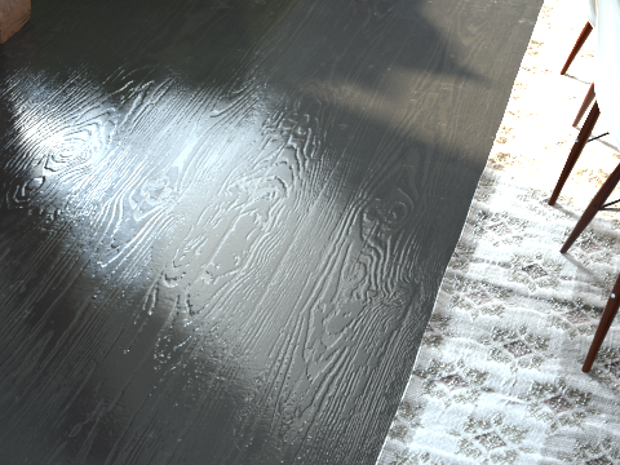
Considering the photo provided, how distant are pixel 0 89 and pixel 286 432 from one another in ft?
4.83

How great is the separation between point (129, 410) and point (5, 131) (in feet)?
3.53

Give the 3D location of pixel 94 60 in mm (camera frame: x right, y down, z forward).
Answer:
(-599, -481, 3228)

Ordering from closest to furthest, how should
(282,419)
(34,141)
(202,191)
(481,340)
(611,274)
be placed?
(282,419)
(481,340)
(611,274)
(202,191)
(34,141)

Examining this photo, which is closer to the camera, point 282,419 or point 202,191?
point 282,419

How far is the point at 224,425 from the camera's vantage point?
6.82 ft

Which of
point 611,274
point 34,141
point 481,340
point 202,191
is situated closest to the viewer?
point 481,340

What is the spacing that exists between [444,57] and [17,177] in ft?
4.15

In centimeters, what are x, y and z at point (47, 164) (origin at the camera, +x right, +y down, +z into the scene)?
(-63, -16, 278)

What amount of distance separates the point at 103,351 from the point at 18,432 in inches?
9.7

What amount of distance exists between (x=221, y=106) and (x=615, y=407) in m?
1.38

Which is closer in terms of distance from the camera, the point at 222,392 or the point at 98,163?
the point at 222,392

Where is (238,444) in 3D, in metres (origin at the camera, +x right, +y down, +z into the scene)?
(-0.13, 0.38, 2.04)

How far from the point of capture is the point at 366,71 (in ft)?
10.5

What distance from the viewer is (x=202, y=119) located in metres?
2.97

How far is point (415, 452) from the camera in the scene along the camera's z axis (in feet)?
6.63

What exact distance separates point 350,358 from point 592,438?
48cm

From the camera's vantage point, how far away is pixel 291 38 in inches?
132

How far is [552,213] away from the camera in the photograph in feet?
8.63

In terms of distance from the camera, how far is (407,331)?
2.30 meters

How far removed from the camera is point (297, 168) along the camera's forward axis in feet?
9.14

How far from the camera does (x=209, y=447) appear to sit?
6.68 feet

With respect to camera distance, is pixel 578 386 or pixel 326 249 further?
pixel 326 249
